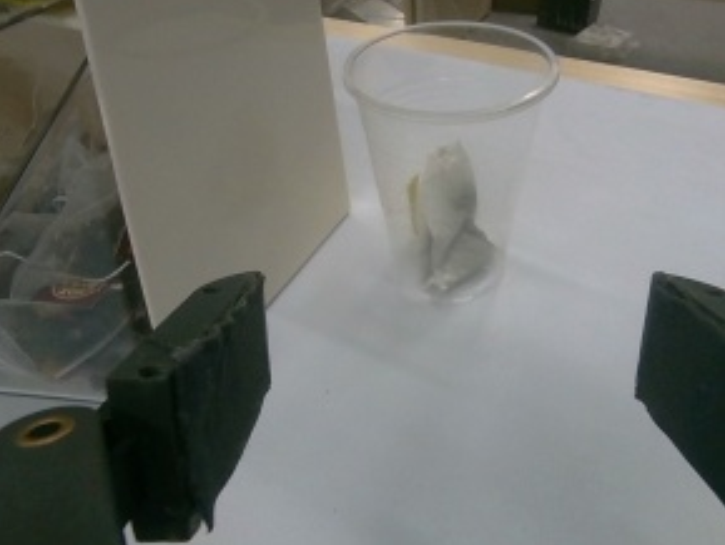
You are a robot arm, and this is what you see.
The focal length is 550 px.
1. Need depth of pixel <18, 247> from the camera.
172 mm
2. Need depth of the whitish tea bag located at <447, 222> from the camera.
191 mm
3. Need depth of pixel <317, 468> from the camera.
184 mm
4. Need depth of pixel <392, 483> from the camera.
178 mm
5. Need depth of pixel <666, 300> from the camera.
85 mm
